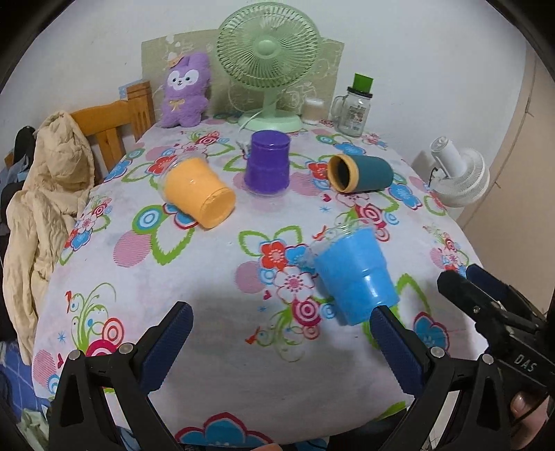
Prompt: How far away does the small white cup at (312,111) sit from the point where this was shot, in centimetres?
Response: The camera is 52 centimetres from the small white cup at (312,111).

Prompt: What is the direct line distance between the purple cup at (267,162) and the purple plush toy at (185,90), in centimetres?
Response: About 39 centimetres, straight-line.

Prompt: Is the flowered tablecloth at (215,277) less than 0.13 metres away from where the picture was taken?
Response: no

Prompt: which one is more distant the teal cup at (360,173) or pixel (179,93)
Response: It would be pixel (179,93).

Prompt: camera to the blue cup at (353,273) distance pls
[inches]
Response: Looks like 6 inches.

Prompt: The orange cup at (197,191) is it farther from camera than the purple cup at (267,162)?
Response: no

